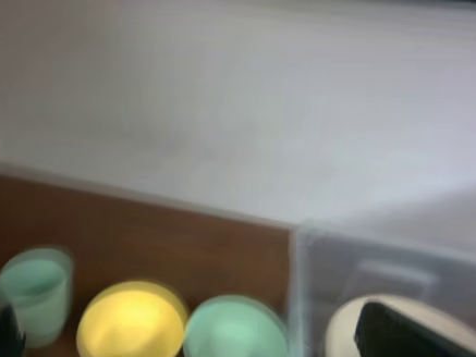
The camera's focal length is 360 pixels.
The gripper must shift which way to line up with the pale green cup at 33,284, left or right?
left
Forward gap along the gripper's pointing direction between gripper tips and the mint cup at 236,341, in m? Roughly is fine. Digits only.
0.25
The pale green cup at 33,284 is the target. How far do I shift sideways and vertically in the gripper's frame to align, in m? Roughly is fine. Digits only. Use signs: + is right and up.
(-0.20, -0.21)
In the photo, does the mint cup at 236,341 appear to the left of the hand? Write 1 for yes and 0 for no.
0
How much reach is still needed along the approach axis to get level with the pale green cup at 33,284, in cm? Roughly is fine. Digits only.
27
